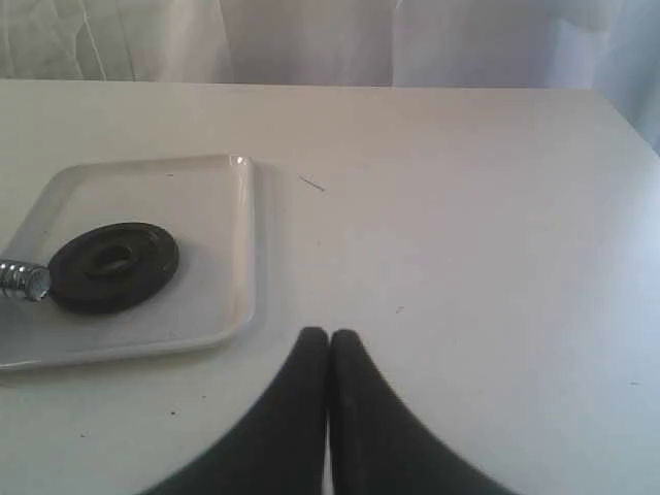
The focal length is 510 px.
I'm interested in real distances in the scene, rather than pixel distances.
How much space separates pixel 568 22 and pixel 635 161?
269 millimetres

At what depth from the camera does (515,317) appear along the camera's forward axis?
357 millimetres

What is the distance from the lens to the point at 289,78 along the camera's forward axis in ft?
2.499

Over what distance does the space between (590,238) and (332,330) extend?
0.768ft

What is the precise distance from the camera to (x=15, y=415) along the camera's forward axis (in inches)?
12.12

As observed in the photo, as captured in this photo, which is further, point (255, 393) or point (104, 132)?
point (104, 132)

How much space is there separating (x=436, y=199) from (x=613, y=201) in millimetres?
157

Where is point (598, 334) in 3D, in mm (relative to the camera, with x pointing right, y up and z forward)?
(180, -76, 343)

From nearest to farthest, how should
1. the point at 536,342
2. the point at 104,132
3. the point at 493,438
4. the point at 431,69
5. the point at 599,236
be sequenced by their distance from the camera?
the point at 493,438, the point at 536,342, the point at 599,236, the point at 104,132, the point at 431,69

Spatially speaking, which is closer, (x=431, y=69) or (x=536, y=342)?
(x=536, y=342)

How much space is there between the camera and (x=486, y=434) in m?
0.287

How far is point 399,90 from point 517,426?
0.507 m

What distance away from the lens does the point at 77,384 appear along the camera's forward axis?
0.326 m

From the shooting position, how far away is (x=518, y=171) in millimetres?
516

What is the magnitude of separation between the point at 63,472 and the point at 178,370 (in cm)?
8.1

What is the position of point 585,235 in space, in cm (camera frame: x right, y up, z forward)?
(21.4, -1.2, 42.7)

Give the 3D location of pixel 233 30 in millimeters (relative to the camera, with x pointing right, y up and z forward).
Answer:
(-135, 272, 728)

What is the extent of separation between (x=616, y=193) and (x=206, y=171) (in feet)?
1.314

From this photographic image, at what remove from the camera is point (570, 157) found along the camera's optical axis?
21.03 inches

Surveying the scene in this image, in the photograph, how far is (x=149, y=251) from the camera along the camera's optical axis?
15.86 inches

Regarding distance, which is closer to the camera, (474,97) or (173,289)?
(173,289)

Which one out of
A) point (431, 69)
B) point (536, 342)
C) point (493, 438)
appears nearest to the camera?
point (493, 438)

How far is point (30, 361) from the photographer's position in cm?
33.6
